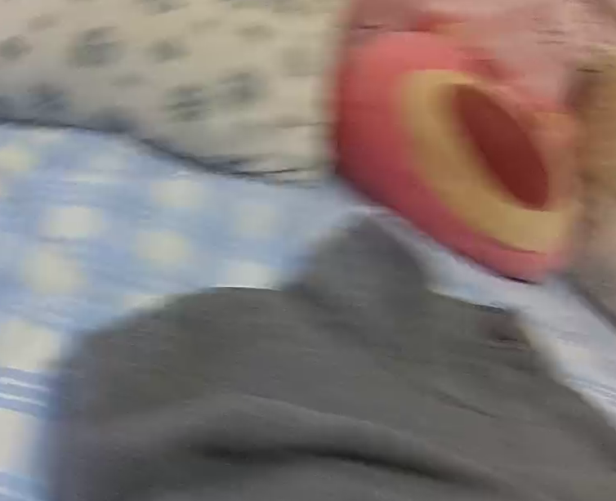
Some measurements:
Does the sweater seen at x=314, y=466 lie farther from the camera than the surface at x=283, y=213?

no

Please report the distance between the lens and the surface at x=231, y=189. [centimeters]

around 34.5 cm

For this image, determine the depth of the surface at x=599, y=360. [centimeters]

around 52.3 cm

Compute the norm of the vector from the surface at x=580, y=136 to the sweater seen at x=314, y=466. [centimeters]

around 69.7 cm

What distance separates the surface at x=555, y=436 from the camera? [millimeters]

around 299 mm

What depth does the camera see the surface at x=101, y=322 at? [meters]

around 0.215 m

